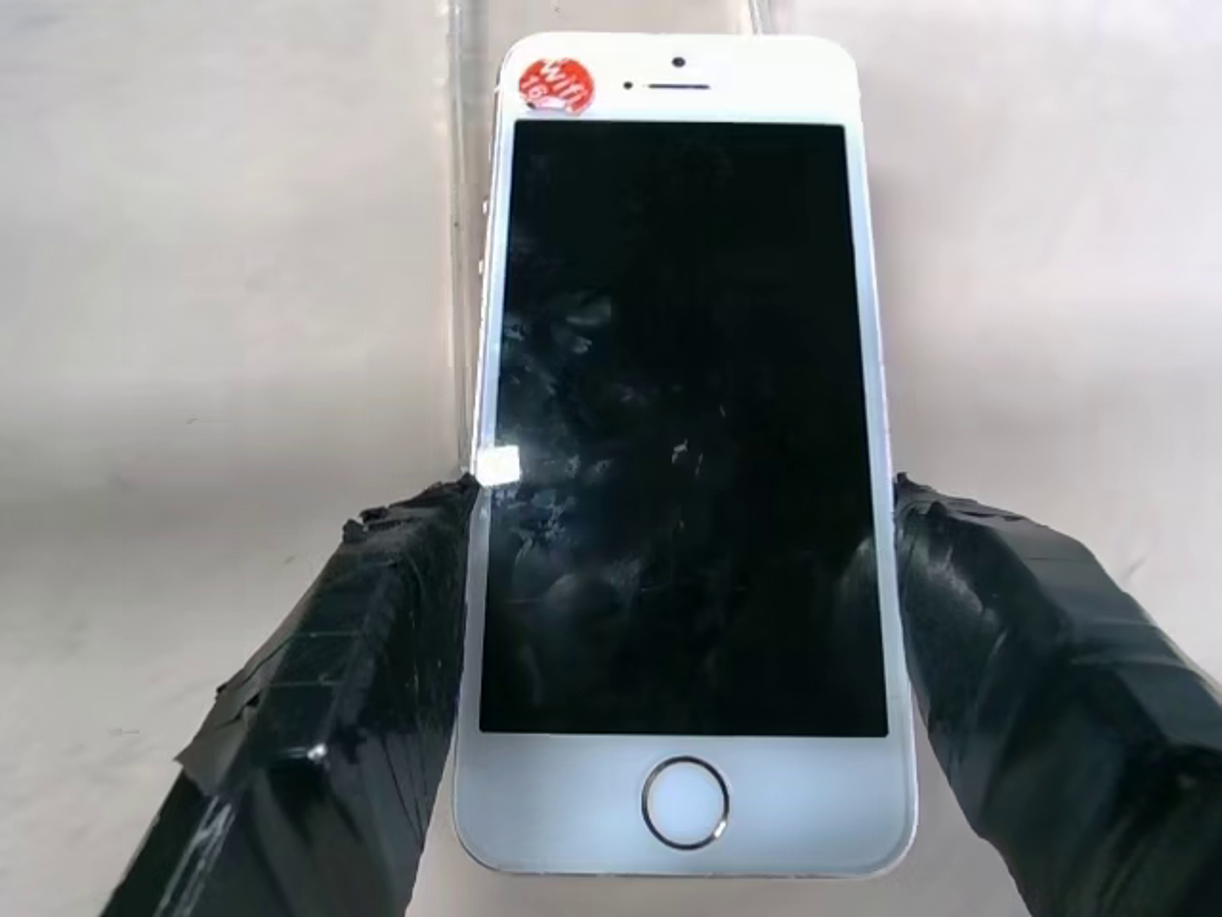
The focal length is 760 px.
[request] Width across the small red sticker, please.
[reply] 0.011 m.
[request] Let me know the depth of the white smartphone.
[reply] 0.093 m.
